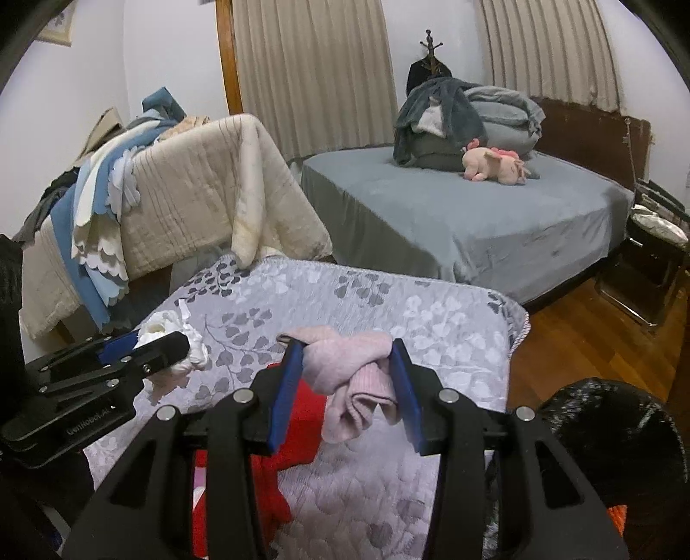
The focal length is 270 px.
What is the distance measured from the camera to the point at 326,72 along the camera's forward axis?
1.847 meters

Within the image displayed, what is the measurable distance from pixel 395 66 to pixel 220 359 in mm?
2958

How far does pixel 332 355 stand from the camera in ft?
0.388

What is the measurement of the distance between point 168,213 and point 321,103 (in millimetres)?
2170

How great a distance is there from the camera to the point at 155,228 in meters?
0.466

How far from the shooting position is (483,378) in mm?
237

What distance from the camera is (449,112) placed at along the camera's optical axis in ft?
3.397

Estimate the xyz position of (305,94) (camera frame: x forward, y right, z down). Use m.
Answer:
(1.927, -0.366, -1.705)

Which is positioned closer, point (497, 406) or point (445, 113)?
point (497, 406)

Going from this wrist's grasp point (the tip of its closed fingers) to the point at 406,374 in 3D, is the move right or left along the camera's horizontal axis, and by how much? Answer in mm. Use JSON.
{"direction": "right", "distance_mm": 21}

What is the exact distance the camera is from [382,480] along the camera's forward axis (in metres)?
0.176

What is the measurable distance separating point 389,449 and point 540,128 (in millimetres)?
1724

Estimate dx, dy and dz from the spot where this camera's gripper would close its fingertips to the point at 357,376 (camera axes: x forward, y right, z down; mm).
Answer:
(-17, 4, 5)

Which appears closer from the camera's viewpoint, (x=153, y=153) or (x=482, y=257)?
(x=153, y=153)

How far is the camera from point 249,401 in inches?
2.94

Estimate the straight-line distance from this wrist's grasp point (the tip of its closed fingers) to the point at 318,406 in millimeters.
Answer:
148

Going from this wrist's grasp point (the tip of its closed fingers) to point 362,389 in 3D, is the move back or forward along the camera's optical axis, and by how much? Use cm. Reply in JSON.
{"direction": "back", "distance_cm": 2.2}

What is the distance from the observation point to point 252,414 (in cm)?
7.3

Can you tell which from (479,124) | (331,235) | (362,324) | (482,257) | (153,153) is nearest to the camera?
(362,324)

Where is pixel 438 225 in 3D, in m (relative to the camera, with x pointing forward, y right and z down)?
(0.635, 0.235, -0.147)

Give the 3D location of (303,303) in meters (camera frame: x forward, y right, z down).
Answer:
(0.391, -0.064, 0.030)

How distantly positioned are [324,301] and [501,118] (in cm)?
127.7

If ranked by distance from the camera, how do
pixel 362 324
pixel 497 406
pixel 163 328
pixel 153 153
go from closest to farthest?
pixel 163 328, pixel 497 406, pixel 362 324, pixel 153 153

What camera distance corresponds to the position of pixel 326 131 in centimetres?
219.4

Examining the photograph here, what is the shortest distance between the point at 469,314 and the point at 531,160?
125.3 centimetres

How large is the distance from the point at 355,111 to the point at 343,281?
2401 millimetres

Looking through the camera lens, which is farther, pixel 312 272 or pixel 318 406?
pixel 312 272
